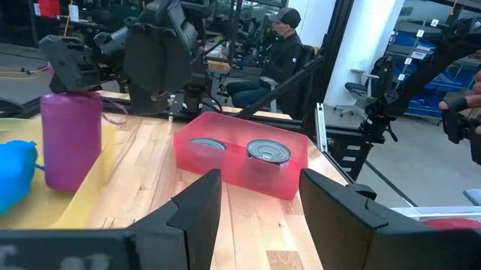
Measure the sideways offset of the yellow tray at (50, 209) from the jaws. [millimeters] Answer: Left by 273 mm
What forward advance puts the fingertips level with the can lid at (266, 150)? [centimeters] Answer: Around 33.3 cm
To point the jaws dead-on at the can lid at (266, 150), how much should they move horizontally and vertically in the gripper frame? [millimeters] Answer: Right by 35 mm / down by 127 mm
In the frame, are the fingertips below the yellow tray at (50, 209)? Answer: No
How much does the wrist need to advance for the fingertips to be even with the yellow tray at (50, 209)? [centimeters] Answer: Around 17.9 cm
